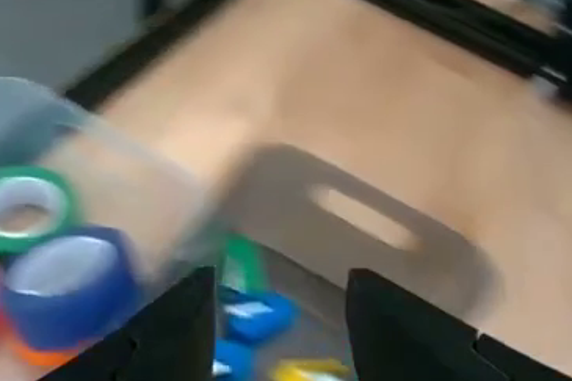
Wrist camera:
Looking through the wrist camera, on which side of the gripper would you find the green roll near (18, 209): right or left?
left
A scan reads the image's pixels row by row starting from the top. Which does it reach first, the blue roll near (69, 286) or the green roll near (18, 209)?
the green roll
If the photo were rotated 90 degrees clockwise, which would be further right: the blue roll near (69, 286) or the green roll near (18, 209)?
the green roll
